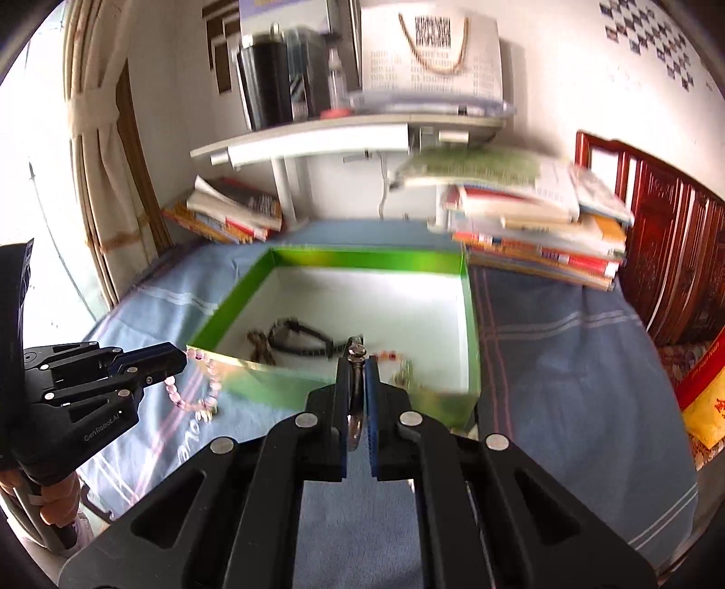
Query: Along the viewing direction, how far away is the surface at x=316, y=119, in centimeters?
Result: It's 31.4 centimetres away.
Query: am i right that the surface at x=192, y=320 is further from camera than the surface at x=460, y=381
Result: yes
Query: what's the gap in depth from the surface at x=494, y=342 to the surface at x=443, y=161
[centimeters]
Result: That's about 6.2 centimetres.
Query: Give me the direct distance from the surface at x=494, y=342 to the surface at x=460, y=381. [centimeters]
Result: Close to 7.5 centimetres.
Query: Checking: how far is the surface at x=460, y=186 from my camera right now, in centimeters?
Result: Depth: 36.6 centimetres.
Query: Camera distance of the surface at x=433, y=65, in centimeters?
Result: It's 32.3 centimetres away.
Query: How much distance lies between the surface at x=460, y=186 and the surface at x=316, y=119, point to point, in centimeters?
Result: ~22.4 centimetres
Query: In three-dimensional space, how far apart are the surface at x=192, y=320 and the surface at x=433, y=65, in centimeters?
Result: It comes to 56.6 centimetres.
